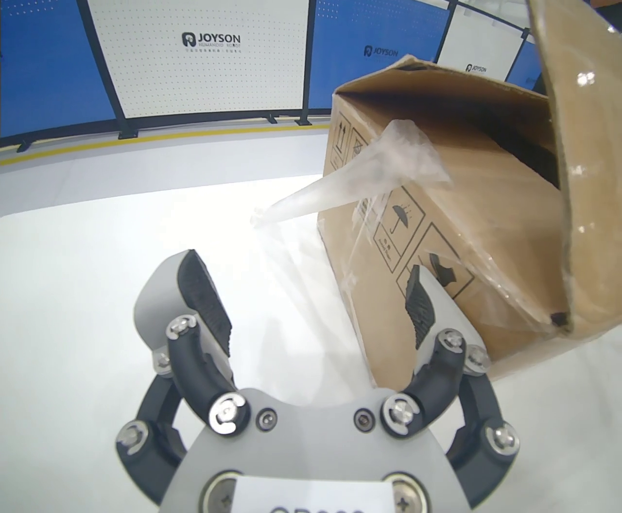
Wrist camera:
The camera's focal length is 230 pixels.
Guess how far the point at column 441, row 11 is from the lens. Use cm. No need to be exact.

211 cm.

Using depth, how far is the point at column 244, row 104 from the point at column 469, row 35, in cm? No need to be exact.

265 cm.

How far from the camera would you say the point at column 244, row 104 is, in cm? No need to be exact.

199 cm.

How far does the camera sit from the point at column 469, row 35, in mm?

2367 mm.

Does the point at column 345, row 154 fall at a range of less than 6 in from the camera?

No.

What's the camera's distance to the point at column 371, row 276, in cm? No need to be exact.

18 cm.

